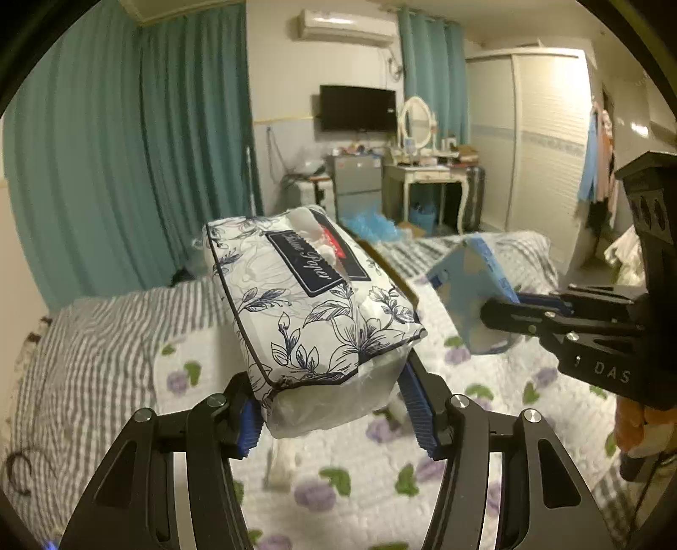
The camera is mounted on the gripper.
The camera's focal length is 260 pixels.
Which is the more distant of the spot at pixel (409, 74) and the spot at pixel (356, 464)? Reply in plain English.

Measured from the camera, the farther of the spot at pixel (409, 74) and the spot at pixel (356, 464) is the spot at pixel (409, 74).

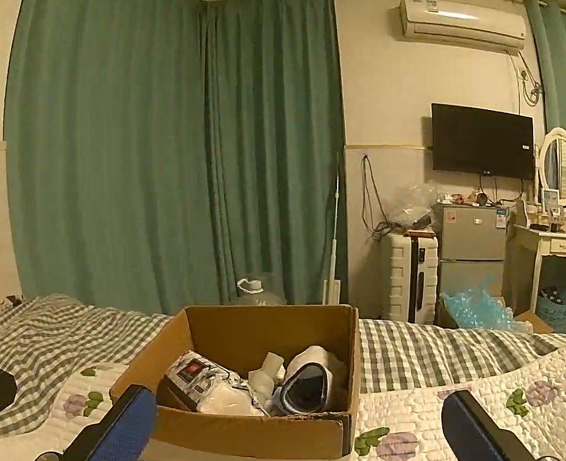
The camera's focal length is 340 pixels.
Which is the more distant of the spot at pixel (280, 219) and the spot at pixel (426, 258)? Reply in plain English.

Measured from the camera, the farther of the spot at pixel (280, 219) and the spot at pixel (426, 258) is the spot at pixel (280, 219).

